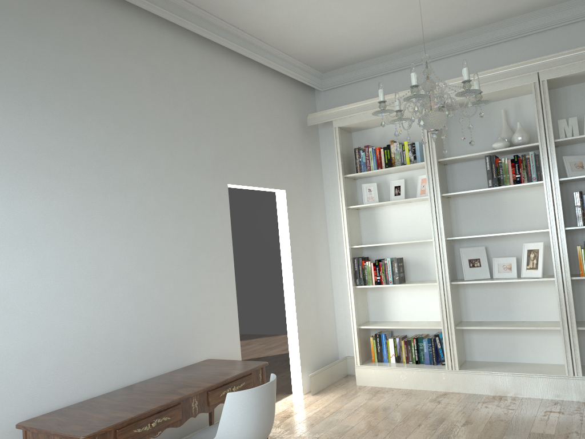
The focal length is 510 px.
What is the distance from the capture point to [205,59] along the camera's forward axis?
420 cm

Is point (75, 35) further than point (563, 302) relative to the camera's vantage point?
No

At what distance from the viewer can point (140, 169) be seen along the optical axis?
3.48 m

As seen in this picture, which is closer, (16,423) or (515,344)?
(16,423)

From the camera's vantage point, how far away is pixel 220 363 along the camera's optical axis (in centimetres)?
352

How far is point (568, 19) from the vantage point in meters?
4.42

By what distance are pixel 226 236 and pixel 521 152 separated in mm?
2771

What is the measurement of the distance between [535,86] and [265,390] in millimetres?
3372

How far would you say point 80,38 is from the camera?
317 cm

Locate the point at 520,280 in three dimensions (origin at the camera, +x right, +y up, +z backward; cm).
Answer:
(196, -52, -434)

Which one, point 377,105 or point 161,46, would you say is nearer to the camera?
point 161,46

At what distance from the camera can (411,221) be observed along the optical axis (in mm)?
5194

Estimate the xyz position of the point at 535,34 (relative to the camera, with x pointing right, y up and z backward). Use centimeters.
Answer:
(221, 168, -460)

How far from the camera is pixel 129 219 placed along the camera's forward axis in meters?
3.35

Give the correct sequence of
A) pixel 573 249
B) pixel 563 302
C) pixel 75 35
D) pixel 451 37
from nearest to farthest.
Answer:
pixel 75 35 → pixel 563 302 → pixel 573 249 → pixel 451 37

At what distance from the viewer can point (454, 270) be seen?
489 cm

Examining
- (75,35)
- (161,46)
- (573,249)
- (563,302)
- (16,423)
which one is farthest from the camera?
(573,249)

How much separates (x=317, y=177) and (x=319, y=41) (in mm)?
1482

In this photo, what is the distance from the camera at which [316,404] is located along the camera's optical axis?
4571 millimetres

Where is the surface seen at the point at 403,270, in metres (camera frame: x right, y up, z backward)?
(1.11, -0.51, -5.08)

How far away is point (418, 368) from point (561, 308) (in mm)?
1365

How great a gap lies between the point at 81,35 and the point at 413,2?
2.59 m

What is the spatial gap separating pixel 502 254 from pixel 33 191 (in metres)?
3.93
